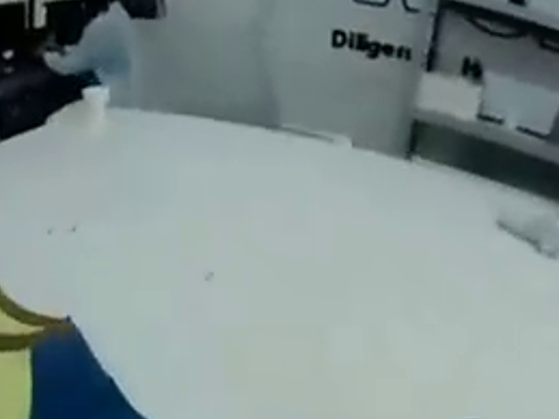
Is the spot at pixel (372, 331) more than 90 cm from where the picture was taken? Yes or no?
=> no
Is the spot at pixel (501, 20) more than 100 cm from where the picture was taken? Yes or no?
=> yes
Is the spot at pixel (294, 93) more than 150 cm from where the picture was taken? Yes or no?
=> yes
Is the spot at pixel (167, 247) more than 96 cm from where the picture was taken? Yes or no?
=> no
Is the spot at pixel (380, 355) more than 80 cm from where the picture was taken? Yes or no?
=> no
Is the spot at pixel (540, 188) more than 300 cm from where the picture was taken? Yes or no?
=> no
